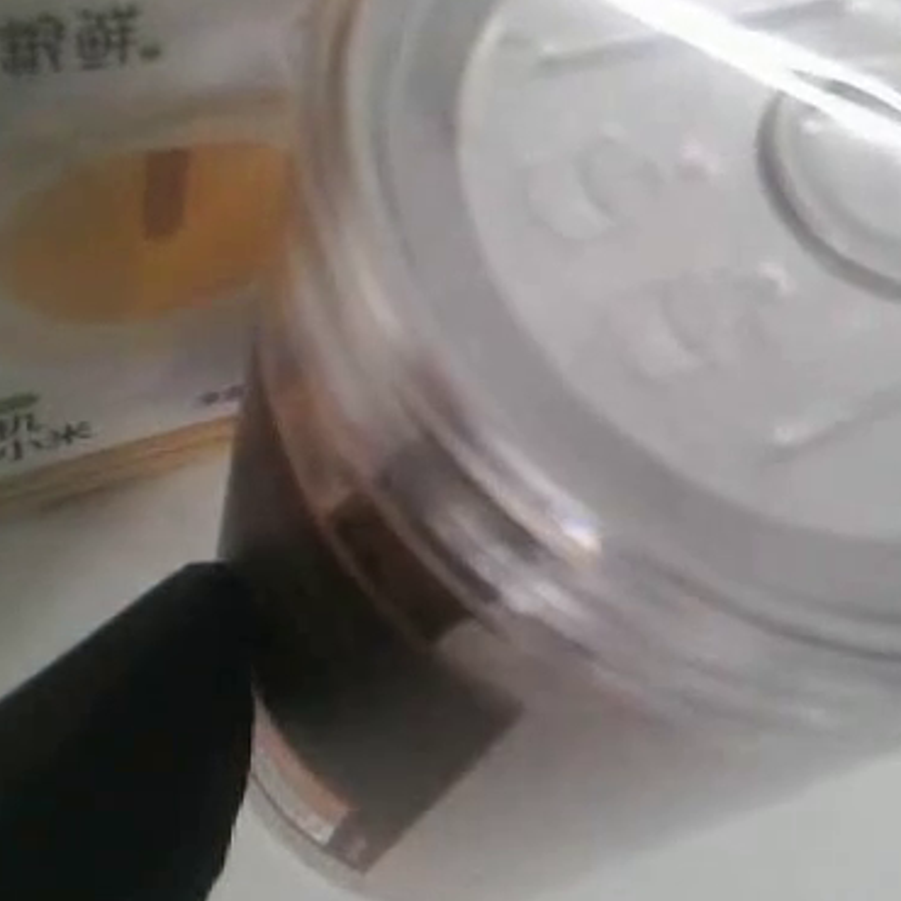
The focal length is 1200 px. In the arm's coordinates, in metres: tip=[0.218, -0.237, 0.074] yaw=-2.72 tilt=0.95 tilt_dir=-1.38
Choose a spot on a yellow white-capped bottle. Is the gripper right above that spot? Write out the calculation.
Yellow white-capped bottle: at (45, 286)
Going straight down, the gripper lands at: (469, 782)
Offset right in the picture ≈ -0.062 m
Offset up in the picture ≈ 0.038 m
Picture right, in the arm's axes = (cos(yaw), sin(yaw)) = (cos(-2.72), sin(-2.72)) = (-0.912, -0.409)
Picture up, in the arm's axes = (-sin(yaw), cos(yaw)) = (0.409, -0.912)
Move = offset right × picture right + offset up × picture up = -0.062 × (-0.912, -0.409) + 0.038 × (0.409, -0.912) = (0.072, -0.009) m
New position = tip + move = (0.218, -0.237) + (0.072, -0.009) = (0.290, -0.246) m
Distance to move = √(0.072² + (-0.009)²) = 0.073 m
Lined up (within 0.02 m)? 0.073 ≥ 0.02, so no
